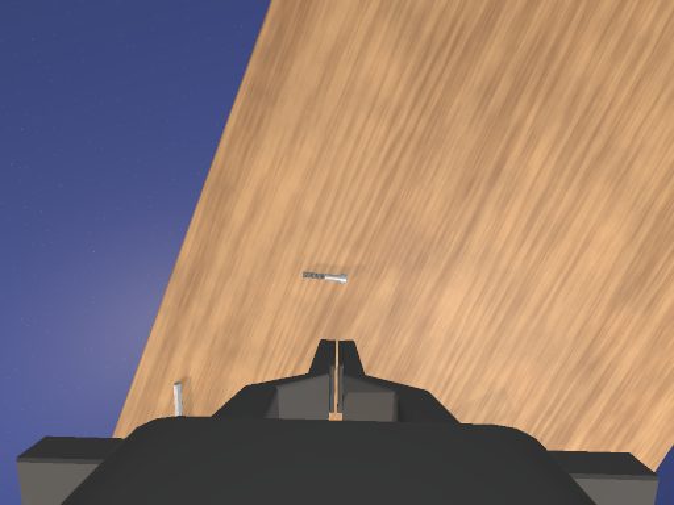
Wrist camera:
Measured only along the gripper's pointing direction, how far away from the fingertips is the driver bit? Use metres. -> 0.150
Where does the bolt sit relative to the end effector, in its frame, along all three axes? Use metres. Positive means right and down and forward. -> -0.011, 0.000, 0.146
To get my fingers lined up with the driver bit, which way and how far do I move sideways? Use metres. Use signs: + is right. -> -0.158
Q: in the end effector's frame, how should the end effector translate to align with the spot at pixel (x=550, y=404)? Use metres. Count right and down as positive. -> 0.209, 0.129
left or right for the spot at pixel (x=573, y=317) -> right
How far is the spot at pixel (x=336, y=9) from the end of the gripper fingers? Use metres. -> 0.272
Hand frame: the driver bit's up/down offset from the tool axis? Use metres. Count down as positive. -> 0.124
